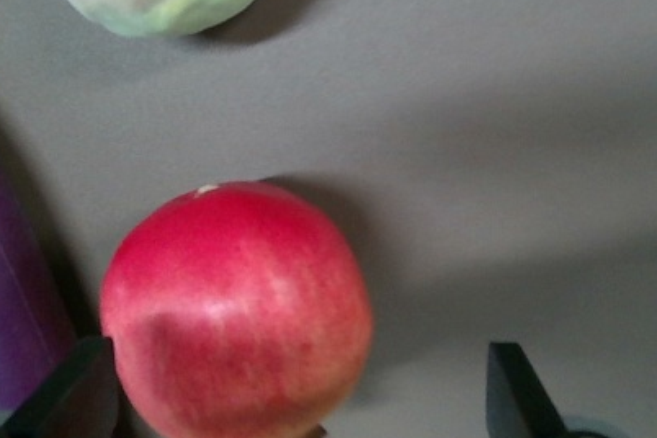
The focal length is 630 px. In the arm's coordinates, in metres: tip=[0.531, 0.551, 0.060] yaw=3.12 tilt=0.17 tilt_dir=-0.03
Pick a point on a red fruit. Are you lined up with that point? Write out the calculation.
Red fruit: at (237, 319)
Spot straight below the gripper: (307, 355)
Error right in the picture ≈ -0.015 m
Error up in the picture ≈ 0.014 m
Picture right, in the arm's axes = (cos(yaw), sin(yaw)) = (cos(3.12), sin(3.12)) = (-1.000, 0.022)
Picture up, in the arm's axes = (-sin(yaw), cos(yaw)) = (-0.022, -1.000)
Move = error right * picture right + error up * picture up = -0.015 * (-1.000, 0.022) + 0.014 * (-0.022, -1.000) = (0.015, -0.014) m
New position = tip + move = (0.531, 0.551) + (0.015, -0.014) = (0.546, 0.537) m
Distance to move = sqrt(0.015^2 + (-0.014)^2) = 0.021 m
Lined up (within 0.02 m)? 0.021 >= 0.02, so no
